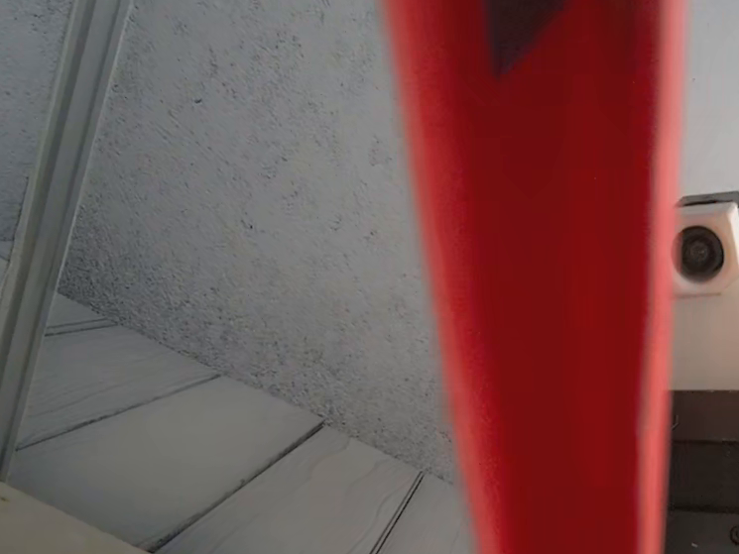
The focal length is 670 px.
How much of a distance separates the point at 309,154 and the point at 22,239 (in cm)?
30.3

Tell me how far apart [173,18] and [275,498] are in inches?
19.01

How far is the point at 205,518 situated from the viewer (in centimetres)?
84.4

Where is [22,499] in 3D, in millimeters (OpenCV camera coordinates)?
(-357, 234, 849)

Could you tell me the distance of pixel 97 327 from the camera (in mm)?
865

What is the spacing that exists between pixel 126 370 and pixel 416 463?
0.336 m

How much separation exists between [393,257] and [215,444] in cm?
29.3

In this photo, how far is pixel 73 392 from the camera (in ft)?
2.882

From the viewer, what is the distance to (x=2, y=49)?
761 mm

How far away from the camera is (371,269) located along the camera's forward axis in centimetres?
76.4

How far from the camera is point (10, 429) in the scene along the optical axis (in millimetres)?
884

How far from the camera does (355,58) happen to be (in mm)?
747

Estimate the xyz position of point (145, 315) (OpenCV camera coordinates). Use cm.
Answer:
(-23.1, 4.8, 85.5)

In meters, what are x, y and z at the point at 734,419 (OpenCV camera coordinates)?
(0.137, 0.049, 0.223)

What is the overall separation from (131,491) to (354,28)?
0.546 metres

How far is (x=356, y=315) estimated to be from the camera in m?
0.775

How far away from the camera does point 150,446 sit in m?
0.859
